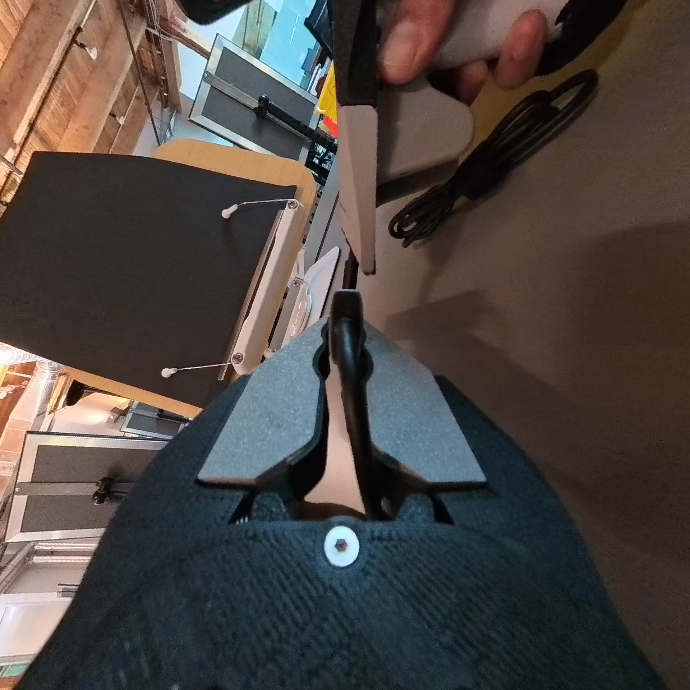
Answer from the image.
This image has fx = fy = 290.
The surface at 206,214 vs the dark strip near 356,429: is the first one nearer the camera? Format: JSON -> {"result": false}
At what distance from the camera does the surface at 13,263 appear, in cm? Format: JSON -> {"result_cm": 39.8}
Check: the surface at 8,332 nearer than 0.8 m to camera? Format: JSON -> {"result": true}
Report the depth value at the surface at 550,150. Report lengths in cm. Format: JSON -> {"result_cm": 15.6}
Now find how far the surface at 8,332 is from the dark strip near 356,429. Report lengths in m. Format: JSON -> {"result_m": 0.514}
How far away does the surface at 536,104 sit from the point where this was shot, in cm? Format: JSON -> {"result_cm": 16.1}
